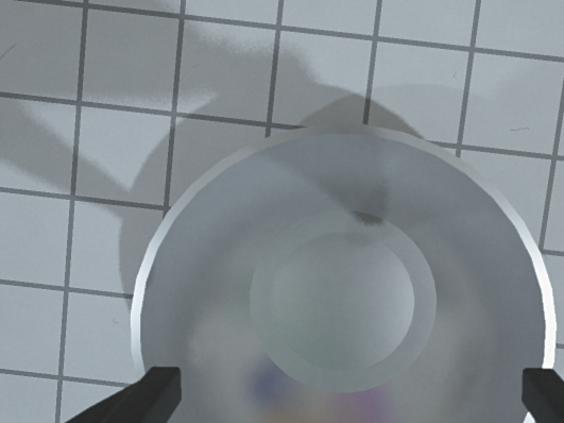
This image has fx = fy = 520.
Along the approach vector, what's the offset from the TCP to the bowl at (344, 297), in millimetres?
76 mm
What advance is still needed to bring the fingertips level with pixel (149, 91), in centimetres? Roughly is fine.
8 cm
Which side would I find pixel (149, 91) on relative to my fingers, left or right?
Left
